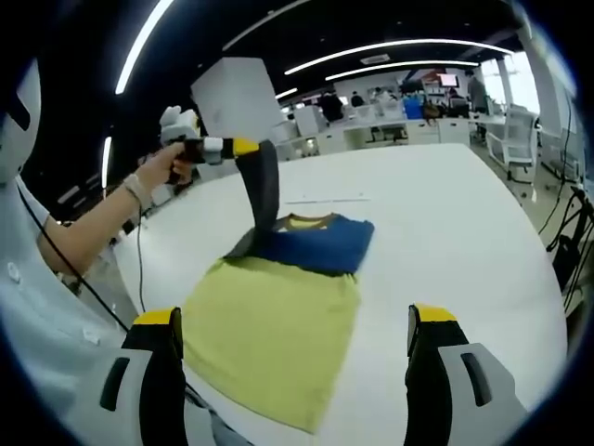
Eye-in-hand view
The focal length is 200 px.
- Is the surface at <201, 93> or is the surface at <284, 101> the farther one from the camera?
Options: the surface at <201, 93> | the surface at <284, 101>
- the surface at <284, 101>
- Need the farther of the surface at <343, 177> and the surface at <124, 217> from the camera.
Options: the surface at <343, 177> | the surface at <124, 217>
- the surface at <343, 177>
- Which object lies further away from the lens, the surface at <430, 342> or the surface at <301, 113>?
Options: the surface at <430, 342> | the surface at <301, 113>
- the surface at <301, 113>
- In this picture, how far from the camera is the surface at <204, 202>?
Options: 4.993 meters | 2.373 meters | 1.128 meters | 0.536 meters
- 1.128 meters
